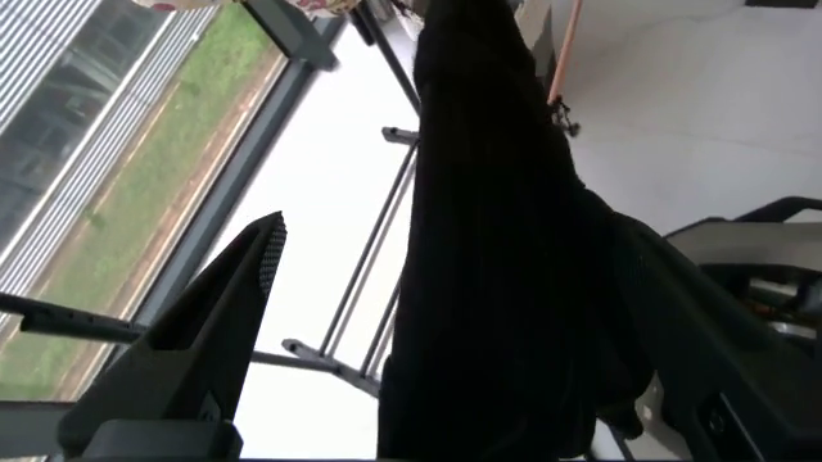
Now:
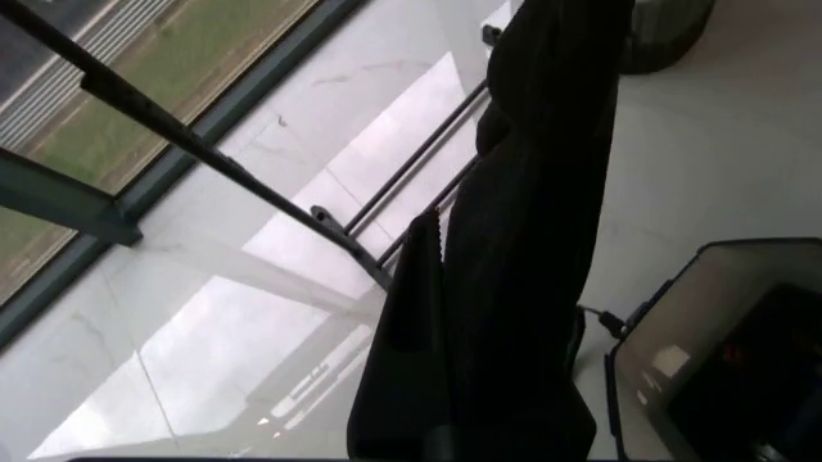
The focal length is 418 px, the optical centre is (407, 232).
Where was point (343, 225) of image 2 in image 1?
[317, 347]
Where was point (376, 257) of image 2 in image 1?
[358, 366]
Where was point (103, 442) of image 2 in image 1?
out of view
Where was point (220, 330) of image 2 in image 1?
out of view
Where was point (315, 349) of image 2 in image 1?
out of view
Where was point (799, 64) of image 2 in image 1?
[640, 79]
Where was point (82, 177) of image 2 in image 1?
[40, 396]
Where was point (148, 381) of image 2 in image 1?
out of view
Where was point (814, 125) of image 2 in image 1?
[674, 120]
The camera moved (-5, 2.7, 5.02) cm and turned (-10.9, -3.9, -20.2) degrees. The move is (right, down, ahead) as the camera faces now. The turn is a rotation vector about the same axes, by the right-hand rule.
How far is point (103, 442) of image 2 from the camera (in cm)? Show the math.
Same point in image 1: out of view, so can't triangulate
Estimated depth ≈ 107.3 cm
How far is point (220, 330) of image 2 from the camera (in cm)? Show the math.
Same point in image 1: out of view, so can't triangulate
Estimated depth ≈ 109.2 cm
